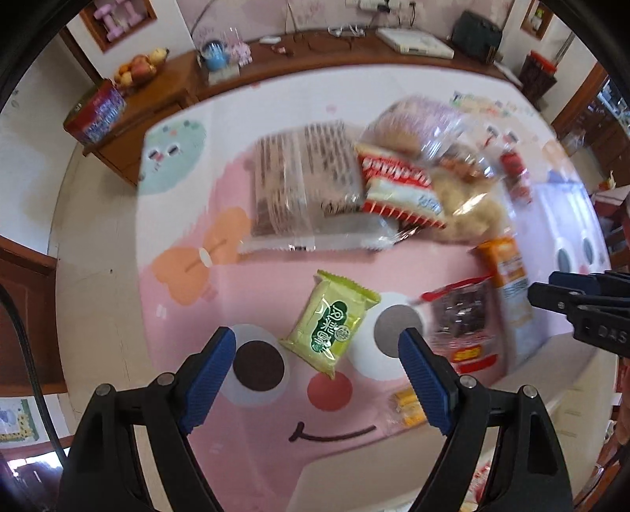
[INFO] 3D distance between the point at (x=450, y=271) and the point at (x=123, y=325) (cm): 121.8
[INFO] spatial distance the point at (x=379, y=245) to the point at (x=230, y=201) (cm): 13.4
[INFO] the point at (x=418, y=252) camera depth (cm): 18.5
[INFO] true distance the point at (x=397, y=115) to the point at (x=418, y=252) (cm): 11.6
[INFO] the point at (x=268, y=263) depth value (cm): 18.9
[INFO] deeper object, the point at (x=123, y=325) vs the point at (x=397, y=115): point at (x=123, y=325)
